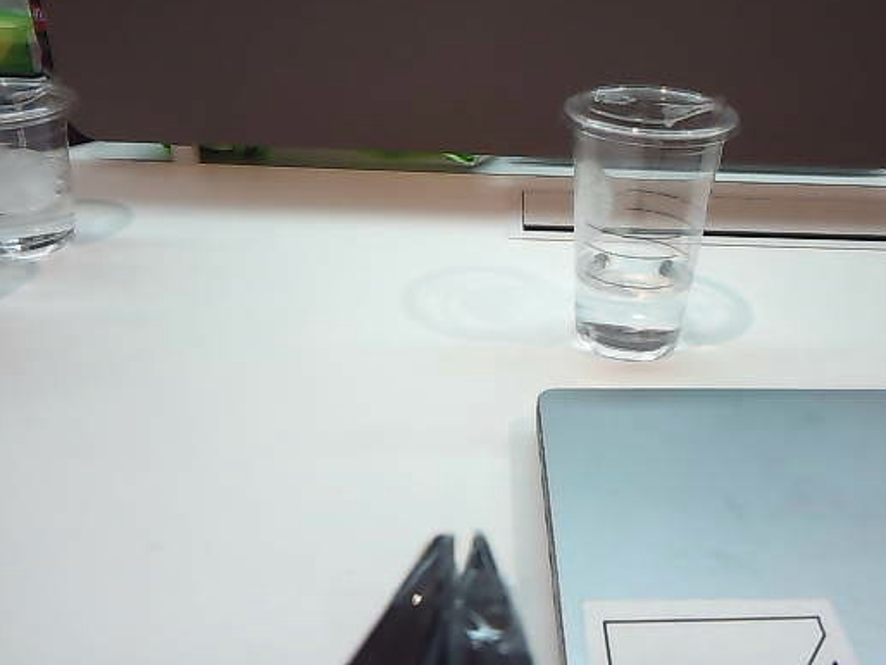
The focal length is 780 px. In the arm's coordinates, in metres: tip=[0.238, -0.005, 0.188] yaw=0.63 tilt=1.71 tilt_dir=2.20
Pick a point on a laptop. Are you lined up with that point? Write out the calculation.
Laptop: at (885, 526)
Spot straight below the gripper: below the image
Gap right in the image: about 0.152 m
Gap up in the image: about 0.183 m
Image right, in the arm's axes = (cos(yaw), sin(yaw)) = (cos(0.63), sin(0.63)) = (0.808, 0.589)
Image up, in the arm's axes = (-sin(yaw), cos(yaw)) = (-0.589, 0.808)
Move = gap right * image right + gap up * image up = 0.152 * (0.808, 0.589) + 0.183 * (-0.589, 0.808) = (0.015, 0.237) m
New position = tip + move = (0.238, -0.005) + (0.015, 0.237) = (0.253, 0.232) m
Distance to move = sqrt(0.015^2 + 0.237^2) = 0.237 m
Lined up (within 0.02 m)? 0.237 >= 0.02, so no
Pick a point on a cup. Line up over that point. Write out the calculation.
Cup: at (650, 140)
Spot straight below the gripper: below the image
Gap right in the image: about 0.064 m
Gap up in the image: about 0.312 m
Image right, in the arm's axes = (cos(yaw), sin(yaw)) = (cos(0.63), sin(0.63)) = (0.808, 0.589)
Image up, in the arm's axes = (-sin(yaw), cos(yaw)) = (-0.589, 0.808)
Move = gap right * image right + gap up * image up = 0.064 * (0.808, 0.589) + 0.312 * (-0.589, 0.808) = (-0.132, 0.290) m
New position = tip + move = (0.238, -0.005) + (-0.132, 0.290) = (0.106, 0.285) m
Distance to move = sqrt((-0.132)^2 + 0.290^2) = 0.319 m
Lined up to begin with (within 0.02 m)? 0.319 >= 0.02, so no
